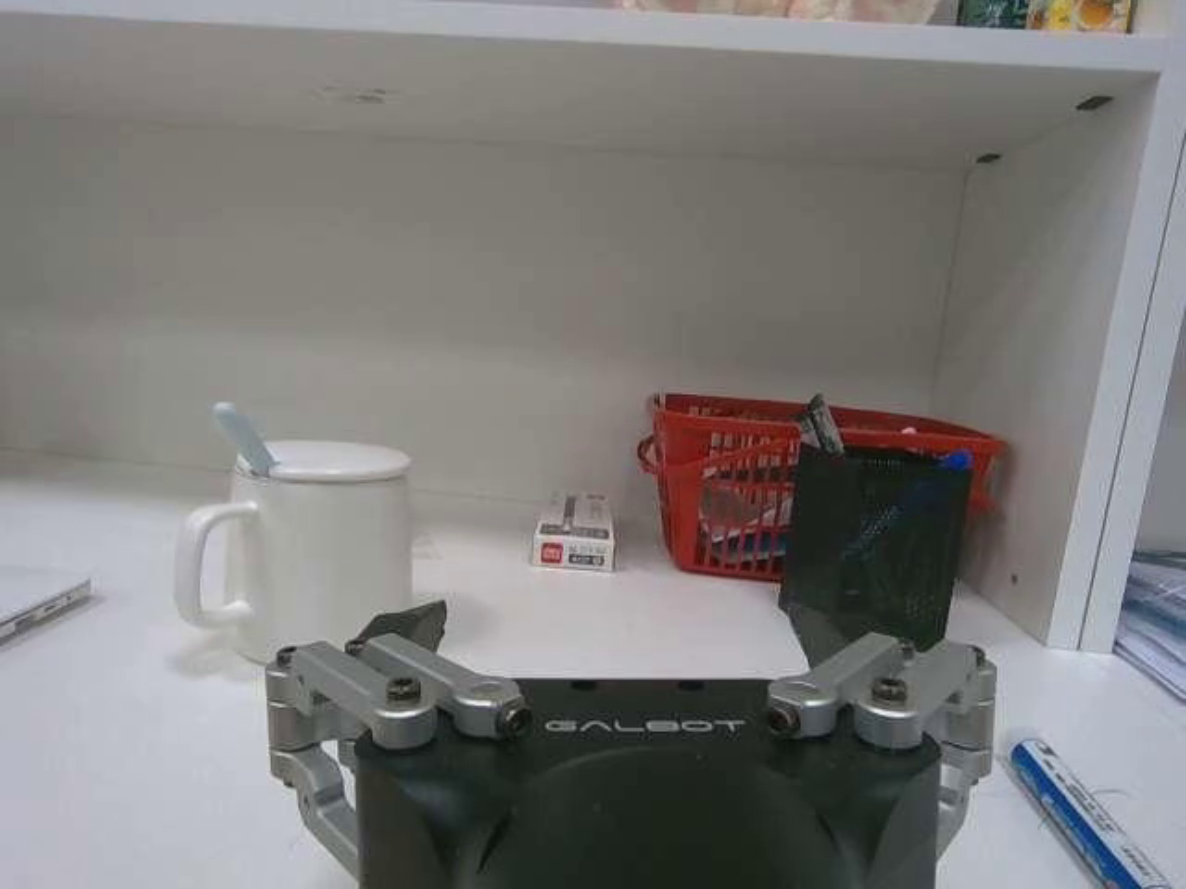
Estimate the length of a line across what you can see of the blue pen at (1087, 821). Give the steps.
Real size: about 1.7 cm
Edge pixels: (1068, 838), (1103, 808)
Size in pixels = sqrt((1103 - 1068)^2 + (838 - 808)^2) = 46 px
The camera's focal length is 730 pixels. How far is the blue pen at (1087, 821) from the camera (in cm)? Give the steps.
Depth = focal length * real size / size in pixels = 730 * 1.7 / 46 = 27.0 cm
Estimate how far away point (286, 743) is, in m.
0.163
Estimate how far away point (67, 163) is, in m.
0.680
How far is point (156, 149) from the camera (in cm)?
66.9
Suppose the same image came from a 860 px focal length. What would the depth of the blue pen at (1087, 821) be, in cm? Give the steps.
Depth = focal length * real size / size in pixels = 860 * 1.7 / 46 = 31.8 cm
